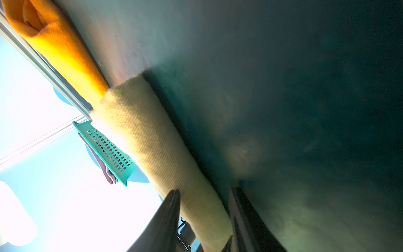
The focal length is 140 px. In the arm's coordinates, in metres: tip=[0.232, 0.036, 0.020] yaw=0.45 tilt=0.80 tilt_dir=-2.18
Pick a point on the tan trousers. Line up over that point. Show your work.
Tan trousers: pixel (156, 141)
Going straight down, the gripper lands at: (224, 182)
Error right in the image ≈ -0.046 m
Error up in the image ≈ 0.024 m
Image right, in the arm's axes = (cos(yaw), sin(yaw)) = (cos(0.45), sin(0.45)) = (0.900, 0.435)
Image up, in the arm's axes = (-sin(yaw), cos(yaw)) = (-0.435, 0.900)
Move = error right × image right + error up × image up = -0.046 × (0.900, 0.435) + 0.024 × (-0.435, 0.900) = (-0.052, 0.002) m
New position = tip + move = (0.232, 0.036) + (-0.052, 0.002) = (0.180, 0.038) m
Distance to move = √((-0.052)² + 0.002²) = 0.052 m
Lined up before moving (within 0.02 m)? 0.052 ≥ 0.02, so no
